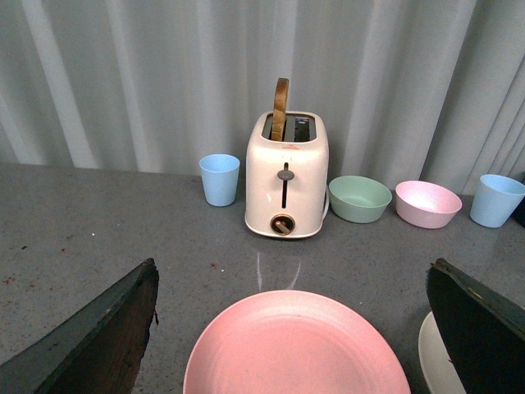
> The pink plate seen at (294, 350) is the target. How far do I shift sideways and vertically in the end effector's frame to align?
It's 3.0 cm to the right and 27.9 cm down.
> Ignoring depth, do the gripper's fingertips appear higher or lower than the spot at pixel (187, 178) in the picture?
The gripper's fingertips are lower in the picture.
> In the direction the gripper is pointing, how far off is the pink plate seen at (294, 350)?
Still 17.1 cm.
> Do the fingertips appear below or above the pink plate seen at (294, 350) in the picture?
The fingertips appear above the pink plate seen at (294, 350) in the picture.
